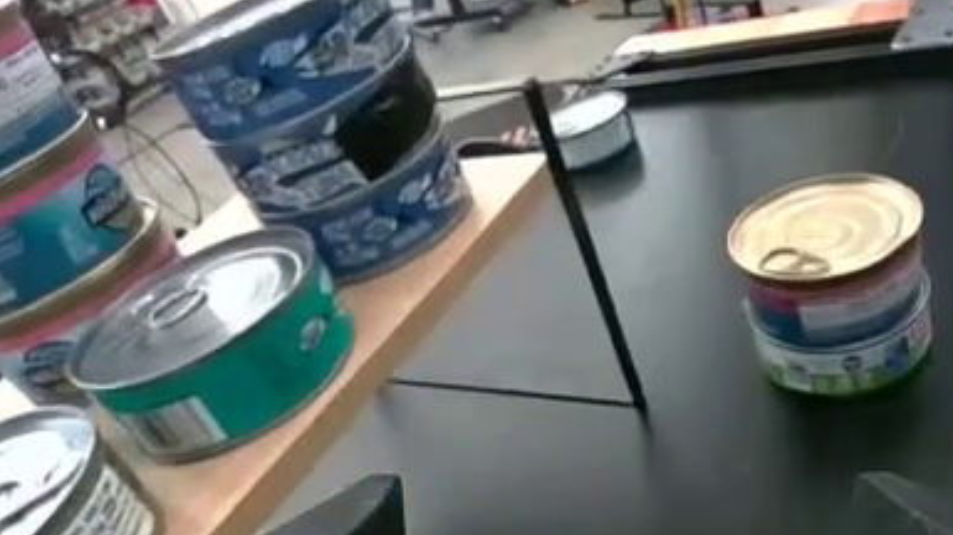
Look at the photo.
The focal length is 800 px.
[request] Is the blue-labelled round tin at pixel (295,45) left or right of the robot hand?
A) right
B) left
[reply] B
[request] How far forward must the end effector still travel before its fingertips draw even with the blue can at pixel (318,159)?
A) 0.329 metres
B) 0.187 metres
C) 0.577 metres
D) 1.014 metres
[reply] B
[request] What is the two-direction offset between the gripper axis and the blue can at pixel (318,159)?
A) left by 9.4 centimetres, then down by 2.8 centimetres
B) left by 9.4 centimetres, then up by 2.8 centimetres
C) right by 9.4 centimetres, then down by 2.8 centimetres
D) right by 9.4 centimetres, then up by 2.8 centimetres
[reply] B
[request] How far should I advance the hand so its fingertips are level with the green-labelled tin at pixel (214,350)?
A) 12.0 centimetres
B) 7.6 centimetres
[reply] A
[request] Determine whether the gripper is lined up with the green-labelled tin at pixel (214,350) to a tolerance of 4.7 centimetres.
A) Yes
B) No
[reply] B
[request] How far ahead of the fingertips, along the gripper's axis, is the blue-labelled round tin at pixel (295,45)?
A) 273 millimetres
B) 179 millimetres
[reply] B
